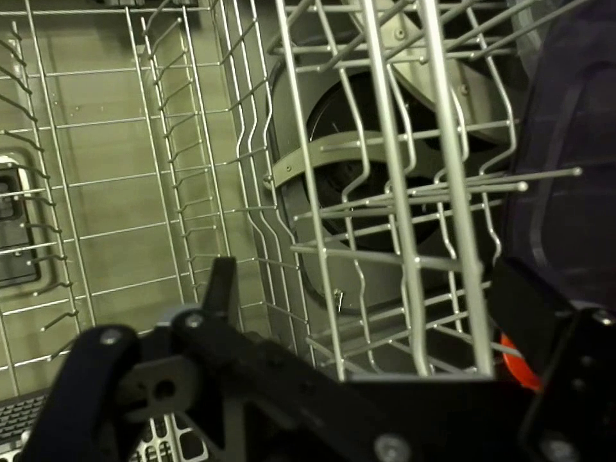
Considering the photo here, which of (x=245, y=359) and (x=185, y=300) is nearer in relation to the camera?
(x=245, y=359)

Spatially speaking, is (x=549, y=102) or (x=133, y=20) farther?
(x=133, y=20)

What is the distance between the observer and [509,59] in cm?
31.3

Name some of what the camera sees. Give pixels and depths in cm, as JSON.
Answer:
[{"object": "dark dish", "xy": [605, 160], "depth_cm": 24.2}]

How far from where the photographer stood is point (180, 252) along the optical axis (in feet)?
1.983

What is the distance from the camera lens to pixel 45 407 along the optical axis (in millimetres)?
83

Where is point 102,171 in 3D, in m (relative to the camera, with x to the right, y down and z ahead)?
(-0.254, -0.074, 0.568)

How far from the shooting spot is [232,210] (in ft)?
2.018

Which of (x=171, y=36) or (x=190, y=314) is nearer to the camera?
(x=190, y=314)

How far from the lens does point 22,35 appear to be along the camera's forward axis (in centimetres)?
53.5

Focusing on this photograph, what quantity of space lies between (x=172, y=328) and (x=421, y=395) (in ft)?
0.190

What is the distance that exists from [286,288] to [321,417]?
524 mm

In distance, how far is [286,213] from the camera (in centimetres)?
62.9

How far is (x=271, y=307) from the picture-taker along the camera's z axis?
62.1 cm

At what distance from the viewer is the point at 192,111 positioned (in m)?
0.609

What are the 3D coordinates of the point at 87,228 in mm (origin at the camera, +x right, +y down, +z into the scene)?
(-271, -3, 562)

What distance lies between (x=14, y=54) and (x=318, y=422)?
59.4 centimetres
